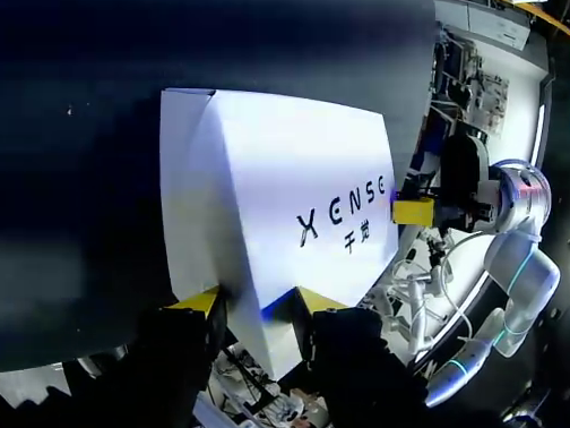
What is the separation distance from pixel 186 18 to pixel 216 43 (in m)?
0.025

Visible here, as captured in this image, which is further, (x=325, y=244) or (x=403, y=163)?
(x=403, y=163)

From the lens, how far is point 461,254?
11.962 feet

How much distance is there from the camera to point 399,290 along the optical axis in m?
1.791

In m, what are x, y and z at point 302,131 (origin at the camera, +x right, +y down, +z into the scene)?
(0.009, -0.038, 0.106)

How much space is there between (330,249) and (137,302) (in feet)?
0.468

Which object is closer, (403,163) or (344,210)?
(344,210)

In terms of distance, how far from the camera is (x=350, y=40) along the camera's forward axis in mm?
193

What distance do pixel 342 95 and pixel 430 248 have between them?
1.428 meters

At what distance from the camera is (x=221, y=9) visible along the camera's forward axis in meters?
0.097

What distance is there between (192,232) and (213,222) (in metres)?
0.020

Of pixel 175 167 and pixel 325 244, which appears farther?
pixel 325 244

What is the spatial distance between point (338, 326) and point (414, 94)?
0.547 m

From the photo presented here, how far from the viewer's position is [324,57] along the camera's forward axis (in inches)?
6.99

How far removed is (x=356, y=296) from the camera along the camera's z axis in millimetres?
168

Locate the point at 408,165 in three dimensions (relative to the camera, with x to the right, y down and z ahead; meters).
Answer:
(0.362, -0.133, 0.619)

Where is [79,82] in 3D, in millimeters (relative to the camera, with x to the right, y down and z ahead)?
(-92, -59, 65)

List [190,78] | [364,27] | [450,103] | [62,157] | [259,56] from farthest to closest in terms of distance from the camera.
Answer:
1. [450,103]
2. [364,27]
3. [259,56]
4. [190,78]
5. [62,157]

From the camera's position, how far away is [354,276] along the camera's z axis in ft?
0.510

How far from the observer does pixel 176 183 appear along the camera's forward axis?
104 millimetres

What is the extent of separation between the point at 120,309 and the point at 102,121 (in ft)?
0.431

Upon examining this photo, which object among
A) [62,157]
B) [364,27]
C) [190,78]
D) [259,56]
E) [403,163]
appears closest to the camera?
[62,157]

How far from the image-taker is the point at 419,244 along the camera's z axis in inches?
157.97
